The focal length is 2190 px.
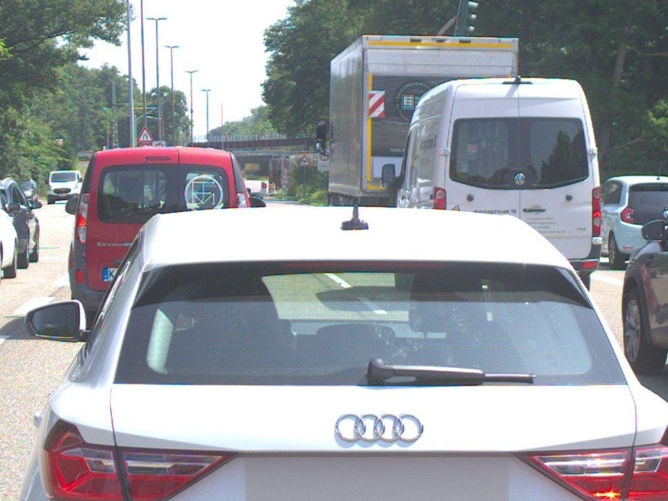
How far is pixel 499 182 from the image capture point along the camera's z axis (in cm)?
2462

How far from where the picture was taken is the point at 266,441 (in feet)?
16.0

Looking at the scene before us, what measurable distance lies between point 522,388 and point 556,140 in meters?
19.8

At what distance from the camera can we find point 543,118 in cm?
2486

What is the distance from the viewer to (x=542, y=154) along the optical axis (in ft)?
81.4

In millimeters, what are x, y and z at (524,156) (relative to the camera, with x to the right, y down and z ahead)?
(2395, -1181, 27623)

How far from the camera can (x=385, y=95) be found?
35.9 meters

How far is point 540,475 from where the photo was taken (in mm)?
4907

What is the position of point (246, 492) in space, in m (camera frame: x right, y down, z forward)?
(-0.19, 0.54, 4.91)

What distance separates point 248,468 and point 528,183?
19994 mm

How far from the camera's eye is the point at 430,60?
119 ft

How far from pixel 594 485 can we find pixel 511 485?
184 millimetres

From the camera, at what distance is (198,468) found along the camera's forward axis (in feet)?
16.0

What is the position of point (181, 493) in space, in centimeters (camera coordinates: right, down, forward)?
(-34, 54, 490)

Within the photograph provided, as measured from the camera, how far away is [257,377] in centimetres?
506
